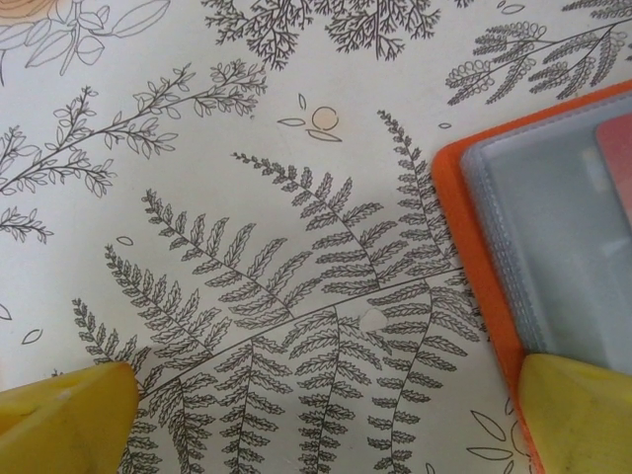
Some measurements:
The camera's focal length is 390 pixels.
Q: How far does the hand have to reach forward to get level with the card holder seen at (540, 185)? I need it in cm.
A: About 2.2 centimetres
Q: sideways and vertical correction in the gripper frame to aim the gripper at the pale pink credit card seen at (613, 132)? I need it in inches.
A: Right: 2.8 inches / up: 2.1 inches
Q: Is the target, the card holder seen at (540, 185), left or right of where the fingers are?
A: Right
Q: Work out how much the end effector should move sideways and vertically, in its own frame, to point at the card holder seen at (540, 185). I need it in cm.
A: Right: 5.3 centimetres / up: 4.2 centimetres
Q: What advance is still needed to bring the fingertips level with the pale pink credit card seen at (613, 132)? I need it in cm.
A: About 2.6 centimetres
